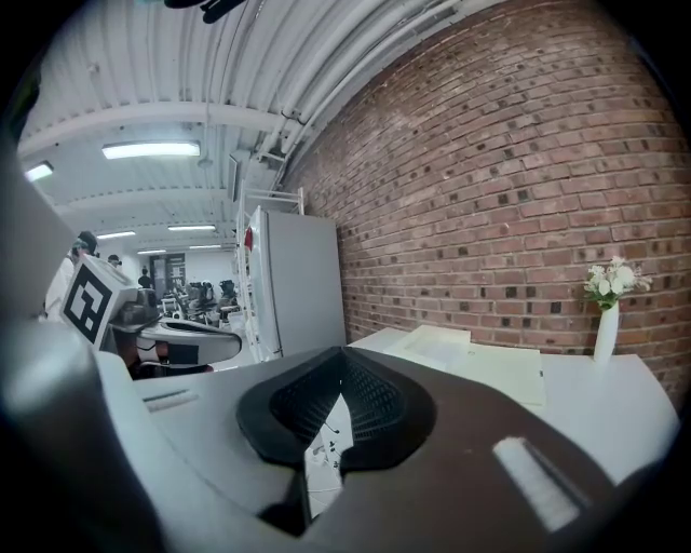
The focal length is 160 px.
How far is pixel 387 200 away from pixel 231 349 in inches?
38.18

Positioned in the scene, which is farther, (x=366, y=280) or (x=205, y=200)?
(x=205, y=200)

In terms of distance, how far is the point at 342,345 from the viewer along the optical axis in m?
1.168

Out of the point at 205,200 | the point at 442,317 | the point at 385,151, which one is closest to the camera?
the point at 442,317

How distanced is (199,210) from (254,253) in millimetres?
3736

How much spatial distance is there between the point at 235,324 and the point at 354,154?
3.024m

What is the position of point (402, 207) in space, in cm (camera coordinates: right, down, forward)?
(30.9, -34.0, 82.0)

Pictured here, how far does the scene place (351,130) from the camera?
3.442ft

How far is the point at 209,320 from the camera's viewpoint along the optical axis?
2632 mm

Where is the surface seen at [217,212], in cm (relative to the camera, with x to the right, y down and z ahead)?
(-316.0, -145.6, 330.5)

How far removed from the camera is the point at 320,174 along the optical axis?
4.720 feet

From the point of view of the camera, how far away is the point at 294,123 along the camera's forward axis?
1.214 metres

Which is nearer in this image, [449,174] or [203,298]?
[449,174]

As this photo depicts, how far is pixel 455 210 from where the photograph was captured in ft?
2.003

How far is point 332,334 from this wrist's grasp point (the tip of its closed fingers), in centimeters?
108.5

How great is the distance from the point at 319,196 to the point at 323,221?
525 mm

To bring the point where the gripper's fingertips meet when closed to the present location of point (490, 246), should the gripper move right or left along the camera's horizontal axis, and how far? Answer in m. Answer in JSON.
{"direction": "right", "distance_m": 0.583}

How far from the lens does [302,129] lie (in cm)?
124.2

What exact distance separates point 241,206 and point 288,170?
47.87 inches

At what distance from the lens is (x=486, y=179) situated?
48.3 centimetres

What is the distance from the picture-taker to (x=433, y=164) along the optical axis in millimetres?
647

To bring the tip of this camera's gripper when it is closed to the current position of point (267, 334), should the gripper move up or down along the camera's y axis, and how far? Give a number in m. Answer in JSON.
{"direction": "down", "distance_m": 0.339}

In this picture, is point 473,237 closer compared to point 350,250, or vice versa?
point 473,237

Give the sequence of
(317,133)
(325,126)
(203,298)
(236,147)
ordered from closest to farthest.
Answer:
1. (325,126)
2. (317,133)
3. (236,147)
4. (203,298)

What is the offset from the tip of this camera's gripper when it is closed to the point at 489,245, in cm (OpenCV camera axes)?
(58.0, -15.3, 41.0)

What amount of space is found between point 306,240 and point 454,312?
921mm

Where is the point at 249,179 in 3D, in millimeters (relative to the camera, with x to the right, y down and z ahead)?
(-1405, -1348, 2025)
